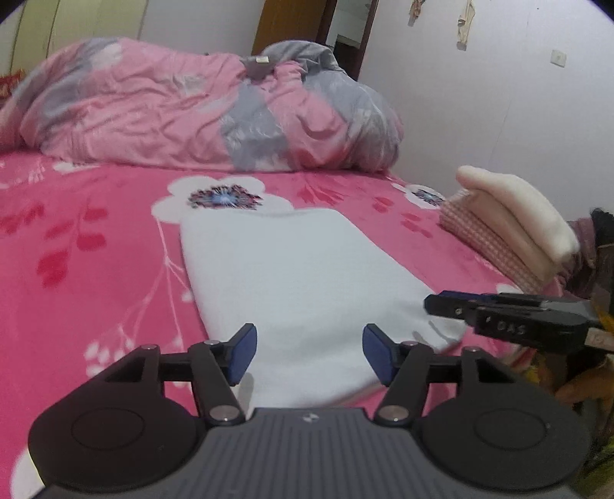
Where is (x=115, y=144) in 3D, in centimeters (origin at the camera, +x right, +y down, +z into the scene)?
(-45.4, -28.0, 51.7)

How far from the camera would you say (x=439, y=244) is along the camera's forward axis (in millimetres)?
510

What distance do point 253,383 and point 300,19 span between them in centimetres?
280.6

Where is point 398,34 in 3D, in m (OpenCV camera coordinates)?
(0.616, -1.574, 1.427)

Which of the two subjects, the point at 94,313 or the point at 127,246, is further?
the point at 127,246

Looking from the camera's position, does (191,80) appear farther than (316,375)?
Yes

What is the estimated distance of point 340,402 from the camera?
0.188 m

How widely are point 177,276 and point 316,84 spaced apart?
2.504ft

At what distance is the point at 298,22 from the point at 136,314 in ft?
8.960

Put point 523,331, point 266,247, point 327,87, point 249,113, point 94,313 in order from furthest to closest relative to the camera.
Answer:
point 327,87, point 249,113, point 266,247, point 94,313, point 523,331

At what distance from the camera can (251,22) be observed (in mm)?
1800

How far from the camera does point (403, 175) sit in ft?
5.538

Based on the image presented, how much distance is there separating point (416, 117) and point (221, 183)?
4.892 ft

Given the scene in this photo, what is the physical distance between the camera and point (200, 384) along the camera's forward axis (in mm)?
72

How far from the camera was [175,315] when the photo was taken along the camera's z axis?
0.237m

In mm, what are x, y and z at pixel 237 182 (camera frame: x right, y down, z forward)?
(-143, -162, 548)

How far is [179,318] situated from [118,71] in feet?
2.704

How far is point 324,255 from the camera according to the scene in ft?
1.028

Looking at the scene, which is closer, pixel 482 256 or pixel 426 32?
pixel 482 256

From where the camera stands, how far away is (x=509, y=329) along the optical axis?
16.1 centimetres

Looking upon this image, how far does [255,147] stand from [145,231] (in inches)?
13.74

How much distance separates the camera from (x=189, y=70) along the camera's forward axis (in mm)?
693

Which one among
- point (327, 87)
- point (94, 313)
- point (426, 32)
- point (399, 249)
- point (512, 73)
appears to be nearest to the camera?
point (94, 313)
